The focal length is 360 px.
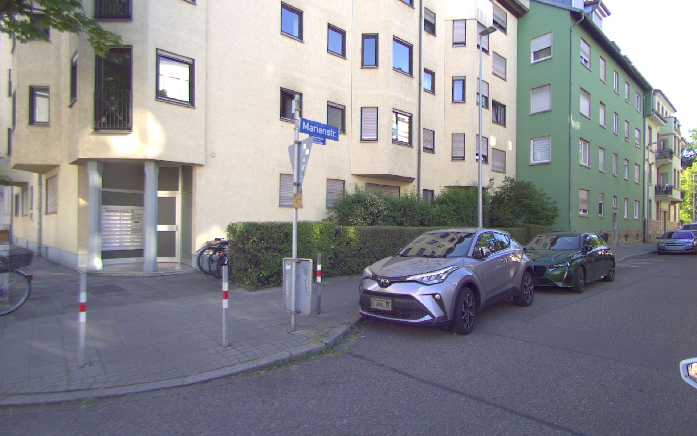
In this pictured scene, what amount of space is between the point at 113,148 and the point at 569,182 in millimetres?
22061

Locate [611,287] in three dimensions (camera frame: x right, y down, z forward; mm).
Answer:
(6223, 1545, 8530)

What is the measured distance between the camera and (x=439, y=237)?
7369 mm

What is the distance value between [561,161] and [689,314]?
54.1 ft

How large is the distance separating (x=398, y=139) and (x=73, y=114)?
10.2 meters

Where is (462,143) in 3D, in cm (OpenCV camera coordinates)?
(543, -360, 1740)

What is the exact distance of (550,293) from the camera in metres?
7.93

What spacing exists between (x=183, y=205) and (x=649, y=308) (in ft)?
38.0

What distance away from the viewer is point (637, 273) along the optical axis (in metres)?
11.0

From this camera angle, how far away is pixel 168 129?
9311 mm

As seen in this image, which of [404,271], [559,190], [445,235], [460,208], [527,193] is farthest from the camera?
[559,190]

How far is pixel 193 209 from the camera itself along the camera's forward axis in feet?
32.7

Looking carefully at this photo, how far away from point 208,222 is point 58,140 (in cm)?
607

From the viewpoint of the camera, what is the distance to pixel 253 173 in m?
11.1

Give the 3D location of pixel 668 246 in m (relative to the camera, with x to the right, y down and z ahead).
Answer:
(18.95, 1.50, 21.35)

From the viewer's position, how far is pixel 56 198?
462 inches

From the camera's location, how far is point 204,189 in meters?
10.1

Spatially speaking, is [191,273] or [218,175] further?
[218,175]

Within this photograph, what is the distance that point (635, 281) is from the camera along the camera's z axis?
31.6ft

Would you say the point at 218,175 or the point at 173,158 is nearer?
the point at 218,175

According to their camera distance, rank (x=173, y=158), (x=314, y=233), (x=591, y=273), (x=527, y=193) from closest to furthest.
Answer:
(x=314, y=233) → (x=591, y=273) → (x=173, y=158) → (x=527, y=193)

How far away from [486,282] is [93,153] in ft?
32.5

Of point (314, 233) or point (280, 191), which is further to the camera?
point (280, 191)
